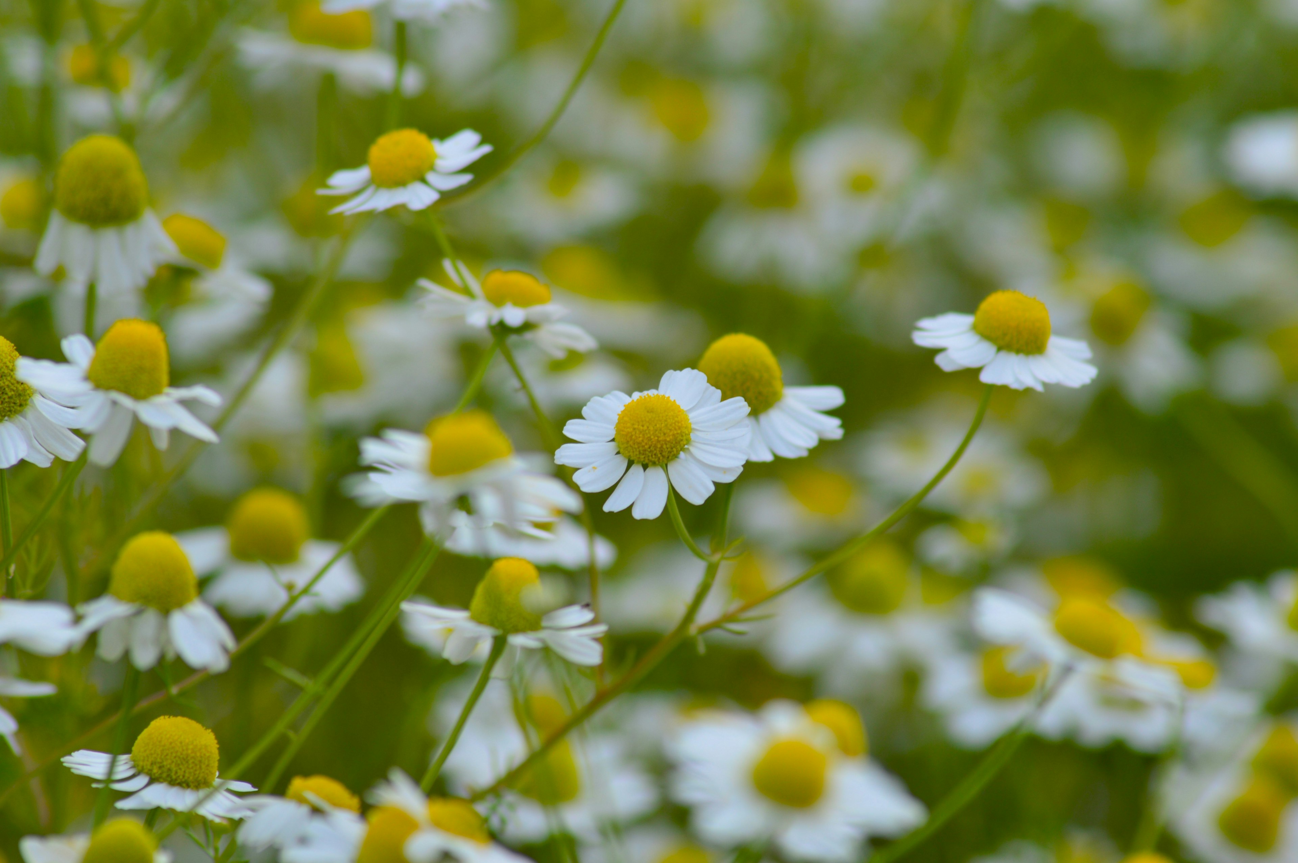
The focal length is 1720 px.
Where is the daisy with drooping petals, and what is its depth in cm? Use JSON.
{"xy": [121, 387], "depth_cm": 13.4}
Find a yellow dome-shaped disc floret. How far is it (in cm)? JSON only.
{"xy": [100, 182], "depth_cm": 15.3}
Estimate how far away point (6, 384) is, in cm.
13.5
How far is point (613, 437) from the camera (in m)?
0.14
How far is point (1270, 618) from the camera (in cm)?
21.4
